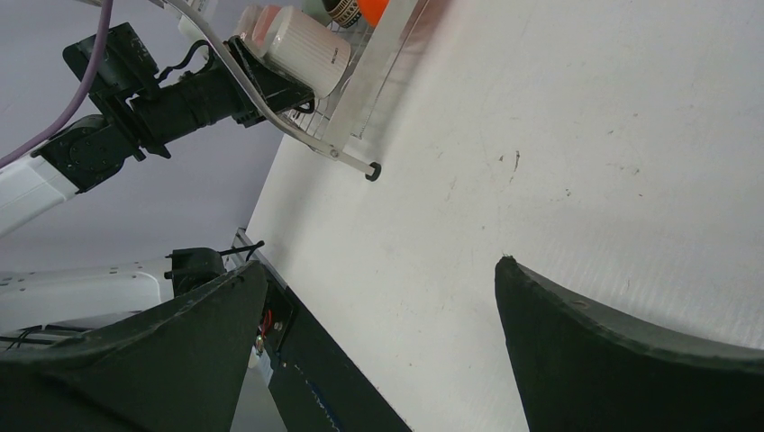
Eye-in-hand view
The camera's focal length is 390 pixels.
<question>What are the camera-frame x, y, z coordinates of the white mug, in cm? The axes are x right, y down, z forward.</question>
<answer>(-9.6, -21.4, 49.0)</answer>
